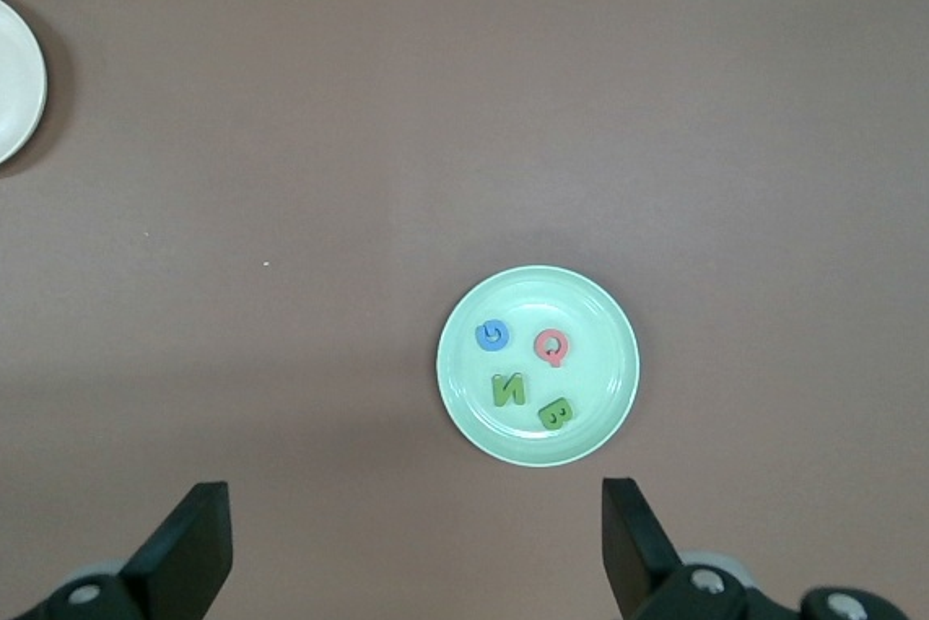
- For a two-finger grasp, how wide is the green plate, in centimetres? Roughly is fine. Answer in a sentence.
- The physical width of the green plate comes out to 20cm.
